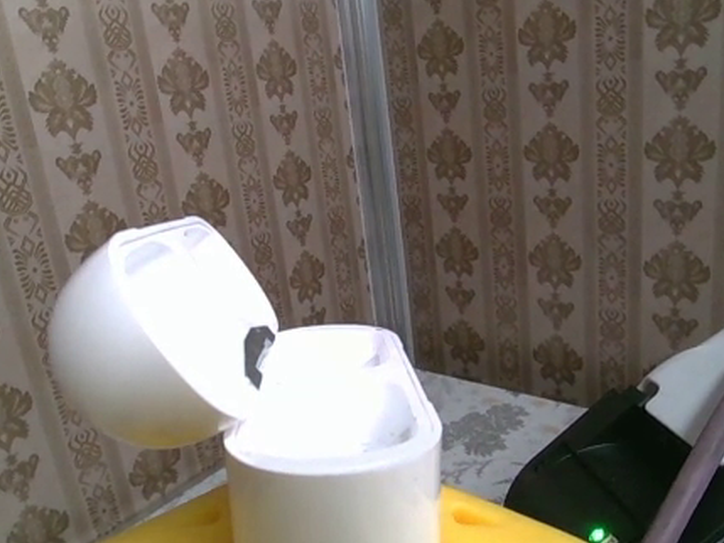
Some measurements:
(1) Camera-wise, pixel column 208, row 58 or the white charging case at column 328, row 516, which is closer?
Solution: The white charging case at column 328, row 516
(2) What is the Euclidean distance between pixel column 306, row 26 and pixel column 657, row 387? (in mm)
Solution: 746 millimetres
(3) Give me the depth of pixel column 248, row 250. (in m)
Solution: 0.811 metres
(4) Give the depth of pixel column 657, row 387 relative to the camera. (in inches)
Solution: 8.3 inches
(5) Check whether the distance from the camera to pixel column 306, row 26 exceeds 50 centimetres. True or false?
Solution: True
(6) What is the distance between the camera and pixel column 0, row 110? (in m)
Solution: 0.571 metres
